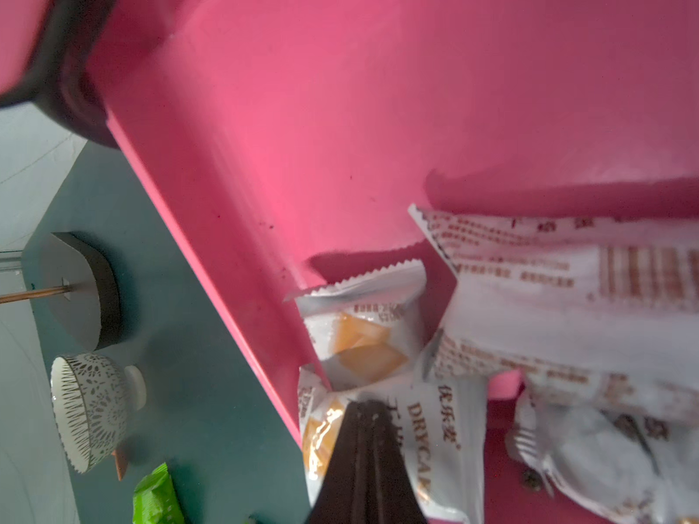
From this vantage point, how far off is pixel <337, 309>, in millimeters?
102 millimeters or so.

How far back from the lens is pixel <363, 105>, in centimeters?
Roughly 8.7 centimeters from the viewpoint.

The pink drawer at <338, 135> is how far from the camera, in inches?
Roughly 3.7 inches from the viewpoint.

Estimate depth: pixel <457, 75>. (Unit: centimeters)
Close to 7.6 centimeters.

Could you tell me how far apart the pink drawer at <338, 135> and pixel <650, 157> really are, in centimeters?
About 7.8 centimeters apart.

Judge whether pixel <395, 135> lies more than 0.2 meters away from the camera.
No.

